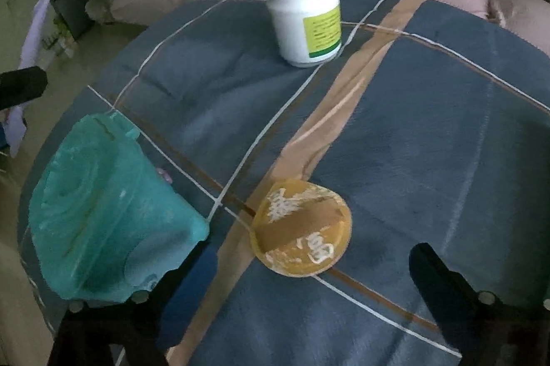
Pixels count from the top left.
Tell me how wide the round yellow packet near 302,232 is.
4.8 centimeters
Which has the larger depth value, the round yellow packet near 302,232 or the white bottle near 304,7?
the white bottle
